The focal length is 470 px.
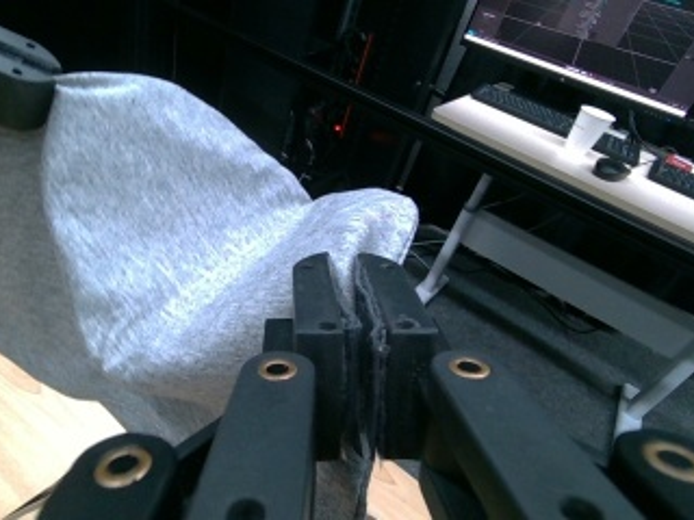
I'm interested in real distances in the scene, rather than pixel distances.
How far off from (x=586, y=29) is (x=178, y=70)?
43.51 inches

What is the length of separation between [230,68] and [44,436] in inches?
52.66

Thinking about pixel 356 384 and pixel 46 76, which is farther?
pixel 46 76

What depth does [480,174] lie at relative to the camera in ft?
6.238

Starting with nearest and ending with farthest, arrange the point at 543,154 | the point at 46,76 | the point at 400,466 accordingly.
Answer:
the point at 46,76
the point at 400,466
the point at 543,154

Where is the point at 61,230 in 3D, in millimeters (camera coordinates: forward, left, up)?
(155, 99, 10)

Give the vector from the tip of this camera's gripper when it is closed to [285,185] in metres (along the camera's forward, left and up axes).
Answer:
(0.079, 0.024, 0.037)

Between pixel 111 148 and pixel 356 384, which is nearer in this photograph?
pixel 356 384

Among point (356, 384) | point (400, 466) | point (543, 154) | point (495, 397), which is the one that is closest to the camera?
point (495, 397)

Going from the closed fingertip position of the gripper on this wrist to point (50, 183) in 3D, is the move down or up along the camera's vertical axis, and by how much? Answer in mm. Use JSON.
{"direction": "up", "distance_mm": 33}

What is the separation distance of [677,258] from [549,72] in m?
0.665

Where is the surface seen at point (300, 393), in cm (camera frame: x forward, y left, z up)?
(6.1, 0.6, -1.7)

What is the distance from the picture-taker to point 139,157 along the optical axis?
16.8 cm

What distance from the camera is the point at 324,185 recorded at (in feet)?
6.830

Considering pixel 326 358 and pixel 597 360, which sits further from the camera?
pixel 597 360

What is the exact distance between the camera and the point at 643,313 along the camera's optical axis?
1.444 meters

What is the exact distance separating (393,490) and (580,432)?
1.229m

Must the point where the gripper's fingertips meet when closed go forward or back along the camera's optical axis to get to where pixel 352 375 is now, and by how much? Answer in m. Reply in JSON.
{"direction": "back", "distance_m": 0.028}

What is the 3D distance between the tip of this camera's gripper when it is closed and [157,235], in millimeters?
86

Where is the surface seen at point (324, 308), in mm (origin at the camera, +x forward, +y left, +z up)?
(82, 4, -8)

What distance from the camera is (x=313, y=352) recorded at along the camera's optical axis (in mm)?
75

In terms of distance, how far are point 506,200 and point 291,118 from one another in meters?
0.787

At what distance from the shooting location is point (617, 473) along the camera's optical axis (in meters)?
0.057

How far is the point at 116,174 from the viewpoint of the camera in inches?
6.45

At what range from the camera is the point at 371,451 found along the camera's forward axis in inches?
3.26

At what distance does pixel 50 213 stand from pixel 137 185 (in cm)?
3.1

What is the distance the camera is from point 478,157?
94.4cm
